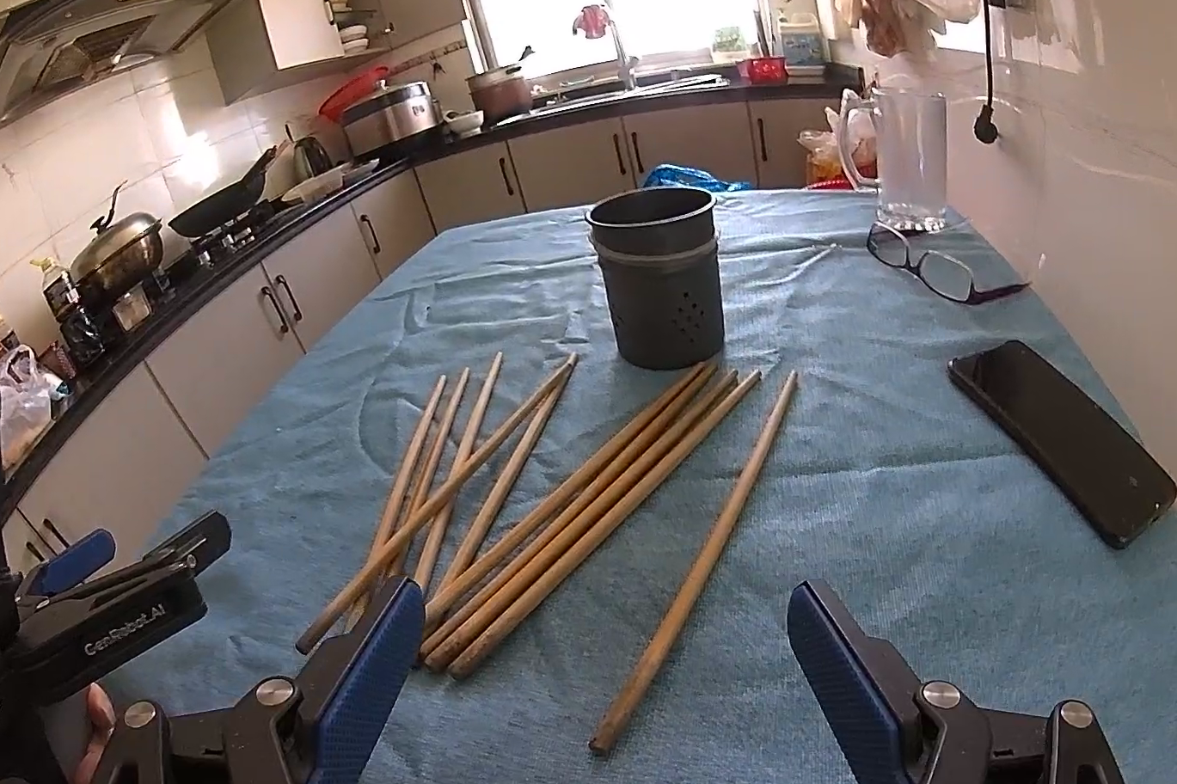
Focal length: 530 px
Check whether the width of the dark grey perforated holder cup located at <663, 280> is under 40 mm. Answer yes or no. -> No.
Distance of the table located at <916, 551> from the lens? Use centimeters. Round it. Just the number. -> 20
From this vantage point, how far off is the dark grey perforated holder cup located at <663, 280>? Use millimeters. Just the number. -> 295
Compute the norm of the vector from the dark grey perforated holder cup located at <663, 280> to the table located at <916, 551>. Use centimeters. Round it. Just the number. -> 20
